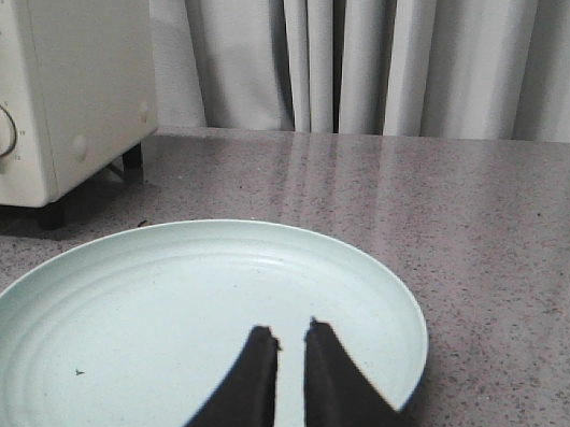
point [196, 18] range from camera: 657 mm.
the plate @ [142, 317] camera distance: 279 mm.
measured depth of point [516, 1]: 603 mm.
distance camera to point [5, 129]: 326 mm.
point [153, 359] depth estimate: 250 mm.
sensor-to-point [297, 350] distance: 257 mm.
